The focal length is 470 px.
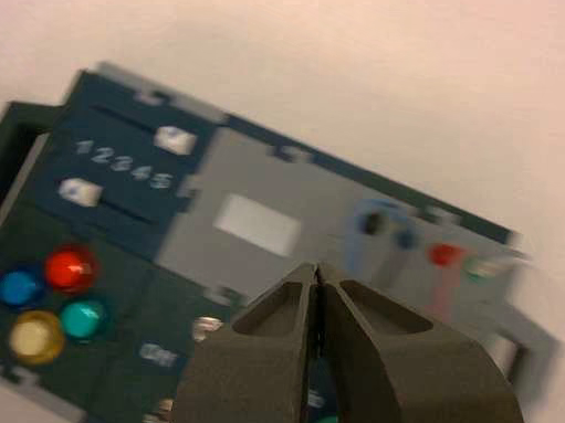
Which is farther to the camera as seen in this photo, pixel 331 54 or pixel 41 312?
pixel 331 54

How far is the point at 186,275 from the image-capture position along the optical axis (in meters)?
0.297

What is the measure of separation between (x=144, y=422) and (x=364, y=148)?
0.255 meters

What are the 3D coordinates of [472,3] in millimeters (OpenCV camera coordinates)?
(162, -178, 394)

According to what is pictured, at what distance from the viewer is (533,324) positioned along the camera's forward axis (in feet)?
0.902

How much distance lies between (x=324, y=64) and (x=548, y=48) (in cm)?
18.6

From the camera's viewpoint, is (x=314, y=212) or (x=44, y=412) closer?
(x=314, y=212)

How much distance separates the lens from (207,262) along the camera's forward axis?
298mm

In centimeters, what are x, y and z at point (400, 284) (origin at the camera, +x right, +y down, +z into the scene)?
(7.2, 4.4, 28.6)

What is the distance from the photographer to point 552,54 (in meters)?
0.383

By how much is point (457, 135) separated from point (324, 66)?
0.124 meters

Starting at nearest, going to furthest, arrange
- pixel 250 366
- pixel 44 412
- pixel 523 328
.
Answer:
pixel 250 366, pixel 523 328, pixel 44 412

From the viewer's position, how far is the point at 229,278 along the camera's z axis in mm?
295

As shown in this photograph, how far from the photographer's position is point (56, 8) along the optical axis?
0.425 meters

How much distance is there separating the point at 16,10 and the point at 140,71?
0.138 m

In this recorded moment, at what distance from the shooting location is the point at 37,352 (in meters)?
0.290

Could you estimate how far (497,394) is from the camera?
0.072 metres

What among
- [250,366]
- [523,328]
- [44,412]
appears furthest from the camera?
[44,412]

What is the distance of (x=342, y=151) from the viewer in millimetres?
387

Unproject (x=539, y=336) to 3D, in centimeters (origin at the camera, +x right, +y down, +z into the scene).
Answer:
(15.0, 7.3, 27.4)

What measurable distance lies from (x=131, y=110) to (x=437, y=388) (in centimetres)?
28.9

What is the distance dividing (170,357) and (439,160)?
0.252 meters

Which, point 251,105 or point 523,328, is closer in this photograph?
point 523,328
